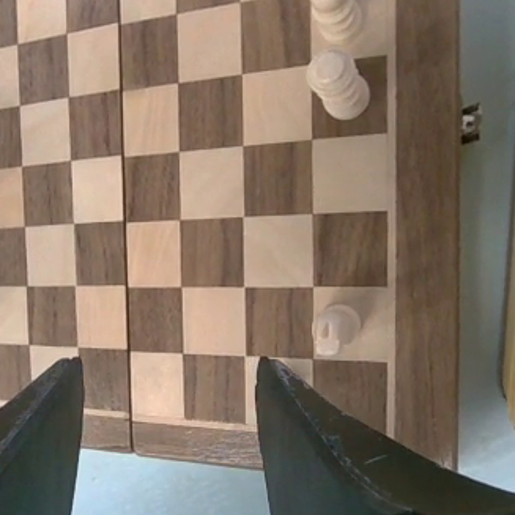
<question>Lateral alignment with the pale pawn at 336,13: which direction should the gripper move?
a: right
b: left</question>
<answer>a</answer>
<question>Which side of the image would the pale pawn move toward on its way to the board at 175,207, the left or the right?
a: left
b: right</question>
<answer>a</answer>
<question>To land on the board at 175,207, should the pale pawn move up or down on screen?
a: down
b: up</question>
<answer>a</answer>
